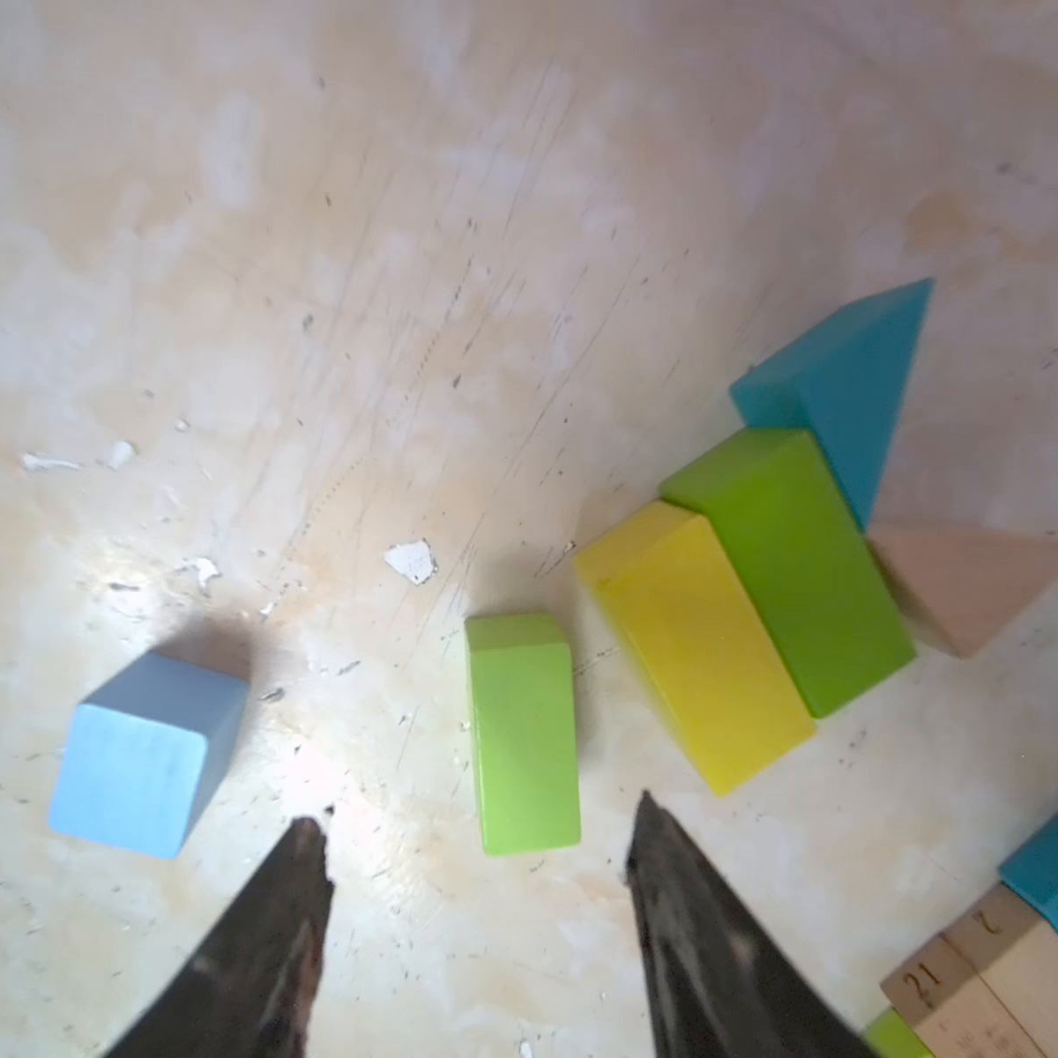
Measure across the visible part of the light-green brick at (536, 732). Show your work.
True size ≈ 2.5 cm
Endpoints: (473, 737), (575, 730)
Size in pixels = sqrt((575 - 473)^2 + (737 - 730)^2) = 102 px
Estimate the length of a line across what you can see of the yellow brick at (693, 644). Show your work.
True size ≈ 3.1 cm
Endpoints: (642, 675), (755, 609)
Size in pixels = sqrt((755 - 642)^2 + (675 - 609)^2) = 131 px
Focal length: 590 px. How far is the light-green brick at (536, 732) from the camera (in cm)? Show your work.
Distance from the camera = focal length * true size / size in pixels = 590 * 2.5 / 102 = 14.5 cm
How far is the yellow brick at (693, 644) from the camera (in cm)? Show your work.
Distance from the camera = focal length * true size / size in pixels = 590 * 3.1 / 131 = 14.0 cm
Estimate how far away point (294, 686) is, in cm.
16.5
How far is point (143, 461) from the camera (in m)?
0.16
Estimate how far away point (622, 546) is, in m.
0.15
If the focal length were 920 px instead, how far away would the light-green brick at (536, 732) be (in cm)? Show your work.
Distance from the camera = focal length * true size / size in pixels = 920 * 2.5 / 102 = 22.5 cm
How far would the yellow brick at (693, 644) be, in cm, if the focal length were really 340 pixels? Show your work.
Distance from the camera = focal length * true size / size in pixels = 340 * 3.1 / 131 = 8.0 cm
